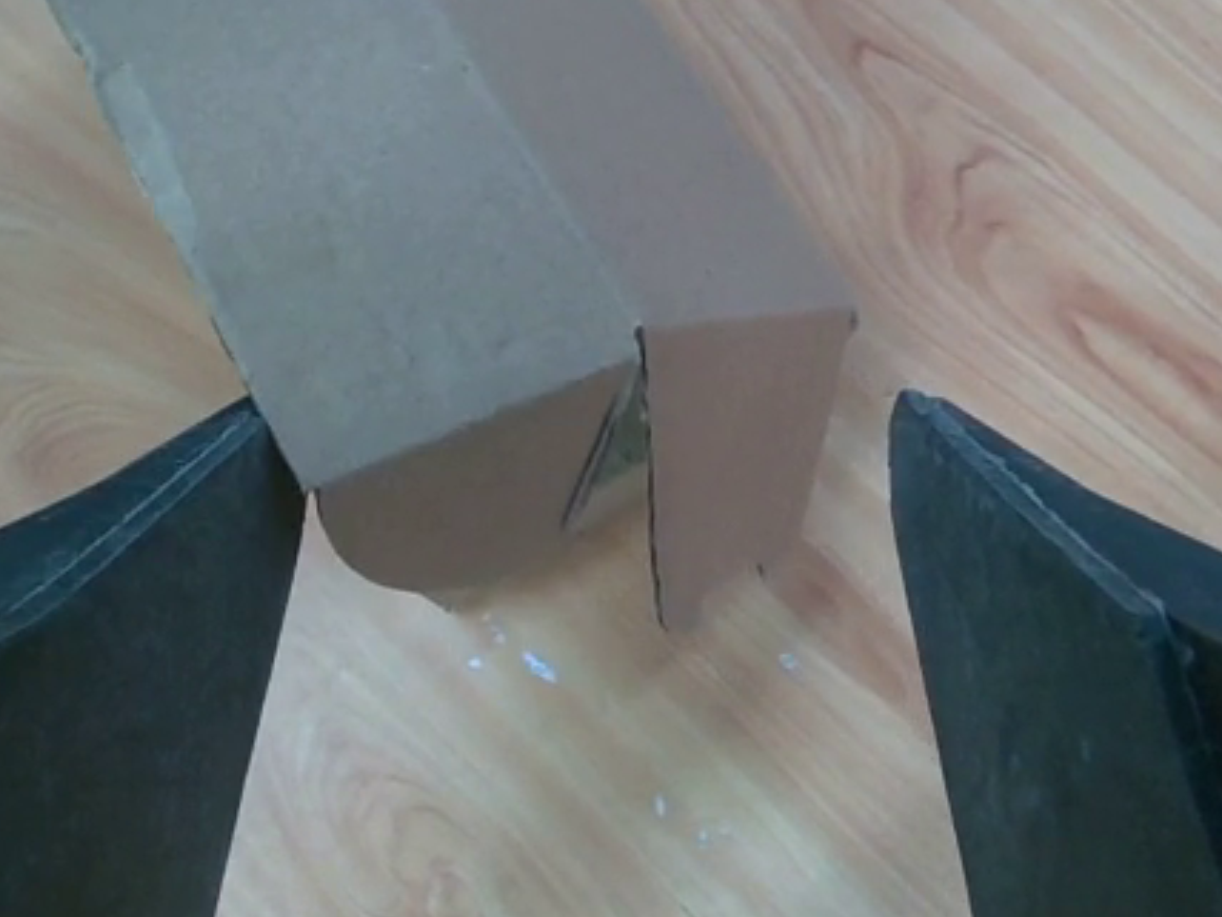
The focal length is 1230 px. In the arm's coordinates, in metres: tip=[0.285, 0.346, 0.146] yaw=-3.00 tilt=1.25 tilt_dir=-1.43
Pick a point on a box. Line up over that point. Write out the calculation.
Box: pixel (523, 287)
Going straight down, the gripper lands at: (549, 429)
Error right in the image ≈ -0.003 m
Error up in the image ≈ 0.015 m
Image right, in the arm's axes = (cos(yaw), sin(yaw)) = (cos(-3.00), sin(-3.00)) = (-0.990, -0.141)
Image up, in the arm's axes = (-sin(yaw), cos(yaw)) = (0.141, -0.990)
Move = error right × image right + error up × image up = -0.003 × (-0.990, -0.141) + 0.015 × (0.141, -0.990) = (0.005, -0.014) m
Target = tip + move = (0.285, 0.346) + (0.005, -0.014) = (0.290, 0.332) m
Length of the move = √(0.005² + (-0.014)²) = 0.015 m
Lined up before moving (within 0.02 m)? 0.015 < 0.02, so yes
